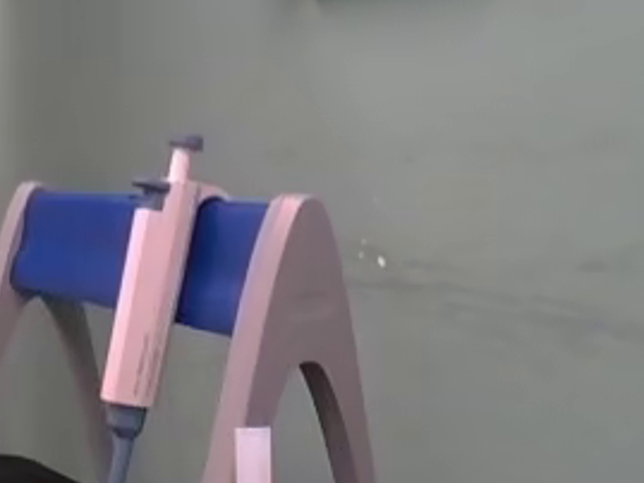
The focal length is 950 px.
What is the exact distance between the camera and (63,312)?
2.198 ft

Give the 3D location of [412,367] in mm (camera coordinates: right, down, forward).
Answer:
(83, 118, 888)

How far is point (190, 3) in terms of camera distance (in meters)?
1.084

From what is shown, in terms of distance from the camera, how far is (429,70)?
857 mm

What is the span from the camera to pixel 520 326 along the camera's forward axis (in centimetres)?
80.5

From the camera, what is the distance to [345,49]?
3.037 ft

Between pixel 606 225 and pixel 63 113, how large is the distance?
81.2 cm

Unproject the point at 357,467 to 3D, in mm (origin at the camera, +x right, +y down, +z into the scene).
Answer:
(18, 119, 491)

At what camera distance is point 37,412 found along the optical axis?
4.832ft

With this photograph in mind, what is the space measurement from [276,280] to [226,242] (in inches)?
2.24

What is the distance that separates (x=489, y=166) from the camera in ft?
2.688

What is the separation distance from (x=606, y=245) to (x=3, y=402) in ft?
3.742

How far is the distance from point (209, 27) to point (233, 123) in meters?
0.111

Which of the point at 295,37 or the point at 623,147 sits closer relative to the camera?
the point at 623,147

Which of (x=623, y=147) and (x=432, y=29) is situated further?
(x=432, y=29)

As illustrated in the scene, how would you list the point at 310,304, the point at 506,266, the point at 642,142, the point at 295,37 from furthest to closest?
the point at 295,37
the point at 506,266
the point at 642,142
the point at 310,304

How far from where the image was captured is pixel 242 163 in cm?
103.6

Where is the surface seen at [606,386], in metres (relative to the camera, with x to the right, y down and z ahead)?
(0.218, 0.114, 0.754)

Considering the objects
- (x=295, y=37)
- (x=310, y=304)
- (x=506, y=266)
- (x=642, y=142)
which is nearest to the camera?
(x=310, y=304)

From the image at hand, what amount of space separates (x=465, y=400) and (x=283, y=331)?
0.438 m

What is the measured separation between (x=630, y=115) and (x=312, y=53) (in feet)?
1.105

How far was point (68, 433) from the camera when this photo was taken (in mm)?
1403

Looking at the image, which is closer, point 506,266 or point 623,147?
point 623,147
